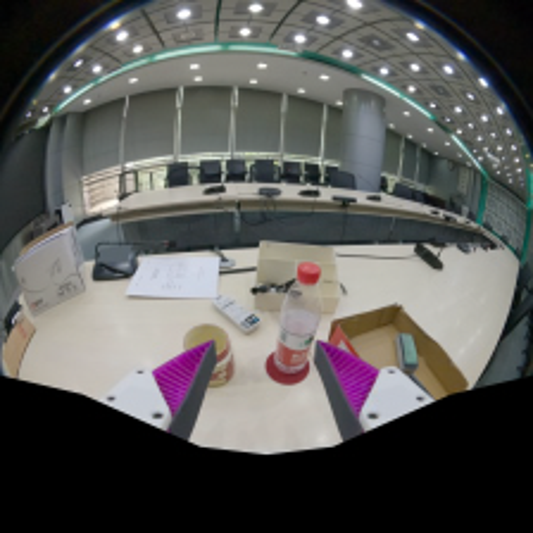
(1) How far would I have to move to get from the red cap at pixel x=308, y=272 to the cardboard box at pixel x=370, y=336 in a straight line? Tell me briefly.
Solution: Estimated: 0.332 metres.
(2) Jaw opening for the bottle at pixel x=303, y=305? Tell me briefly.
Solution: Somewhere near 0.054 metres.
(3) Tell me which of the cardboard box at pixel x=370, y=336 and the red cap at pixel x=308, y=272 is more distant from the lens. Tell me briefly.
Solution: That's the cardboard box.
